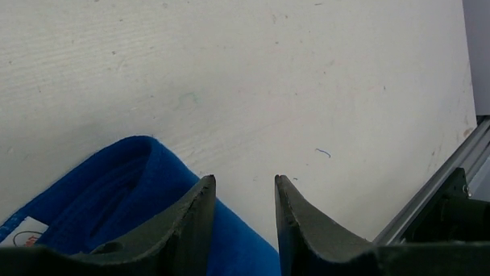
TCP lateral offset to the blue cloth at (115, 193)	left 7.7 cm
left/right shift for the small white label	left 11.3 cm
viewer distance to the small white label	16.1 cm
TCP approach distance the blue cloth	1.1 cm
